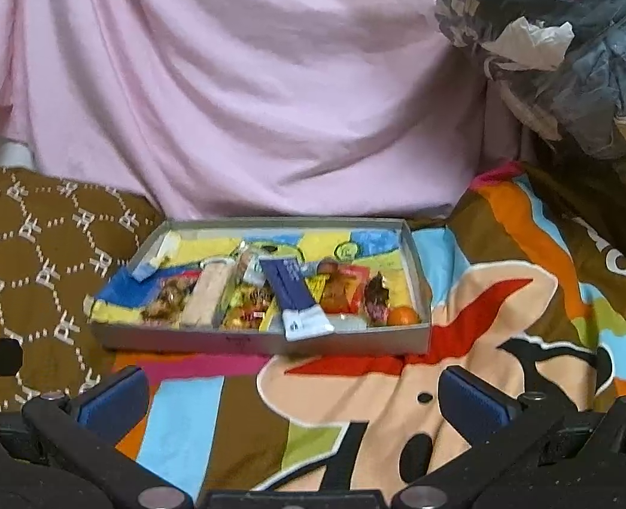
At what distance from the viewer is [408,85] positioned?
0.65 metres

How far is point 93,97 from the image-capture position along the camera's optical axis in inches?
23.62

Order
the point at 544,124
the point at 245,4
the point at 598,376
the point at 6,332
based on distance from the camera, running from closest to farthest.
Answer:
the point at 598,376
the point at 6,332
the point at 544,124
the point at 245,4

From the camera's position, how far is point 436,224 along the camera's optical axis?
66.9cm

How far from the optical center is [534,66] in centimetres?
45.1

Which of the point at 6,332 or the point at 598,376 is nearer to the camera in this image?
the point at 598,376

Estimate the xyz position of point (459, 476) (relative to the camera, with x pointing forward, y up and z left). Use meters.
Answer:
(0.061, -0.034, -0.023)

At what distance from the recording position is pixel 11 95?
24.87 inches

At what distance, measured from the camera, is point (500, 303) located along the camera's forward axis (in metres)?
0.42

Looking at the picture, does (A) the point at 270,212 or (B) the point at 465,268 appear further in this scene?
(A) the point at 270,212

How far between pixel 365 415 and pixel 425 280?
0.546 feet

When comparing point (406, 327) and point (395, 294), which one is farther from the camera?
point (395, 294)

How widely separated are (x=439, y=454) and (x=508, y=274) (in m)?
0.22

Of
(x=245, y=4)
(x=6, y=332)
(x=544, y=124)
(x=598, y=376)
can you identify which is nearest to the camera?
(x=598, y=376)

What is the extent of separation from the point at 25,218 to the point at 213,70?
35.1 centimetres

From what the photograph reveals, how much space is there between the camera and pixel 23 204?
49.5 centimetres

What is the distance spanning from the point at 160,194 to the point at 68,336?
0.27 m

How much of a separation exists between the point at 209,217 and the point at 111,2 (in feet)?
1.32

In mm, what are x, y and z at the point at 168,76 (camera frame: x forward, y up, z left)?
(638, 281, 224)

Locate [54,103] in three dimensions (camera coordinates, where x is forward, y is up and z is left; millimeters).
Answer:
(600, 245, 411)

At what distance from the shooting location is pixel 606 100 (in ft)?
1.27

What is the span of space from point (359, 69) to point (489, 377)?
51.4 centimetres

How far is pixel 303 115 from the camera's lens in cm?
65.0
